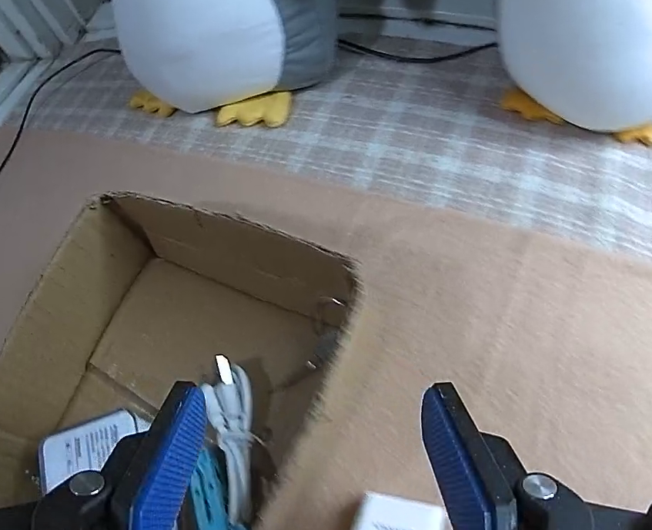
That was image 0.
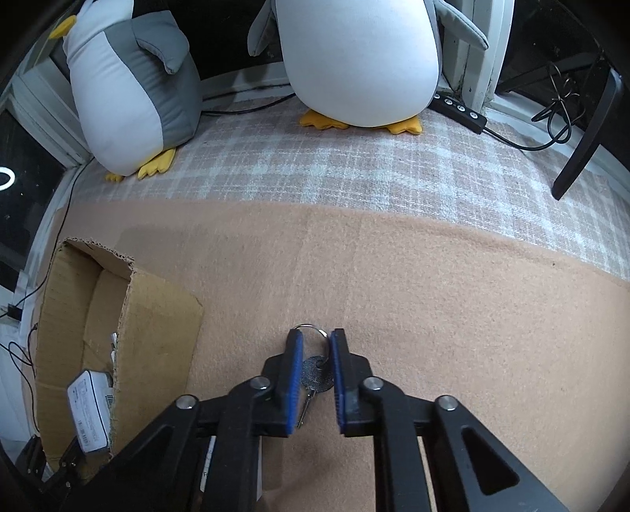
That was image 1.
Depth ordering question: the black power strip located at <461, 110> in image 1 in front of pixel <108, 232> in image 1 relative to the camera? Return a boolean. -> true
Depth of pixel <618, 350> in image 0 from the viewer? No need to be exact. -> 20 centimeters
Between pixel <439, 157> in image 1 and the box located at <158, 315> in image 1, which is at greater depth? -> pixel <439, 157> in image 1
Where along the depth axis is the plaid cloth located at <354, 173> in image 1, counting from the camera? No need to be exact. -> 16 centimeters
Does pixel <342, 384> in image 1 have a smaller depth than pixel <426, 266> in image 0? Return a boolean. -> true
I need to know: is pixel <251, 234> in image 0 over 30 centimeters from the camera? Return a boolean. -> false
